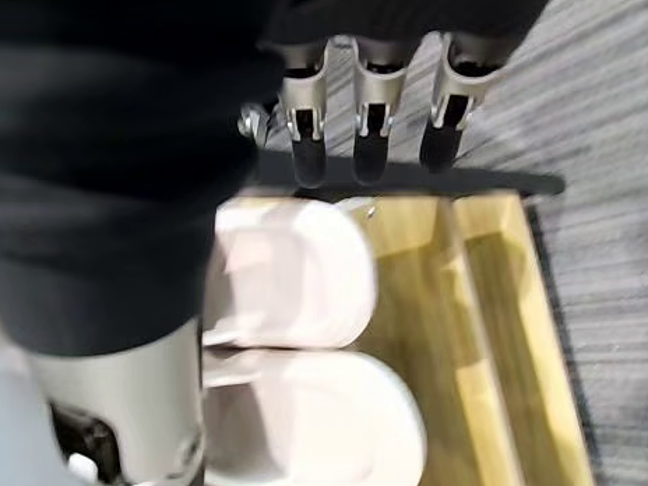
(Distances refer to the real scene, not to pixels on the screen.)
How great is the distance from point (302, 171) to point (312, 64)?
0.06 m

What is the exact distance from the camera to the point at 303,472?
27.2 centimetres

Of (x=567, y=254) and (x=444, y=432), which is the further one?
(x=567, y=254)

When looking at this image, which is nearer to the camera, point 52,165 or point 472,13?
point 52,165

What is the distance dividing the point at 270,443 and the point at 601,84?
21.33 inches

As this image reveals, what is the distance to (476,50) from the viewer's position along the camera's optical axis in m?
0.10

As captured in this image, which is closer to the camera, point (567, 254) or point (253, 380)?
point (253, 380)

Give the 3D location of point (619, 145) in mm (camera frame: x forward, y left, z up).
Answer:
(540, -335, 109)

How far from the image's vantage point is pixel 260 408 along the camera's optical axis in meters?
0.29

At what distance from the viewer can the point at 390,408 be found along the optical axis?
0.728ft

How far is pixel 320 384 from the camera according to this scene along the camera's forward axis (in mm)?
256

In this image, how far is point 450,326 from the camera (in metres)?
0.40

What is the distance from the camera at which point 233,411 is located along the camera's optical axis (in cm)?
29.5

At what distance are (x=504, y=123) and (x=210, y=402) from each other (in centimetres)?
52.8

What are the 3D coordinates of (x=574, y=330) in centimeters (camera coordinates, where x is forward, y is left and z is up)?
(57.9, -31.4, -11.1)

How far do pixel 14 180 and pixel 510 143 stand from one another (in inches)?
25.61

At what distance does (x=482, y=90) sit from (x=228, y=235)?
0.21m

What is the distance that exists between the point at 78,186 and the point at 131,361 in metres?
0.02

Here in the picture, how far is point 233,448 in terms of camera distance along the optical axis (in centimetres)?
29.0

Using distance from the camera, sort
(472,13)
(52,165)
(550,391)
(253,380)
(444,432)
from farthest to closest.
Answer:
1. (550,391)
2. (444,432)
3. (253,380)
4. (472,13)
5. (52,165)

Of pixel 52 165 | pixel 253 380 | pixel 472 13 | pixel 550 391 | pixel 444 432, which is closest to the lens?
pixel 52 165

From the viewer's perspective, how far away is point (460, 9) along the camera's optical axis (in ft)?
0.22

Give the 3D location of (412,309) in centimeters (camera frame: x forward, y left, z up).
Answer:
(40.9, -8.1, -6.1)
